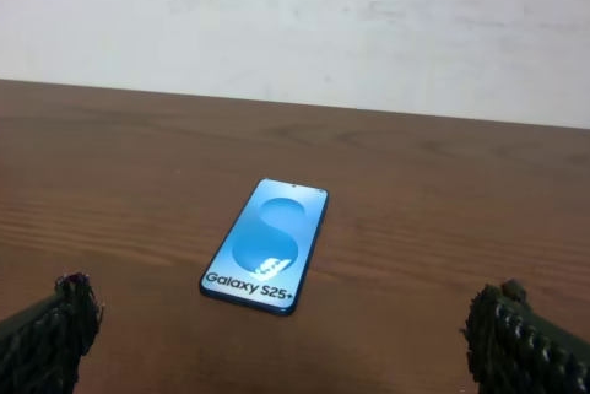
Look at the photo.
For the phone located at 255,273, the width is seven centimetres.
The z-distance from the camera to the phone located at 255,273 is thirty-one centimetres.
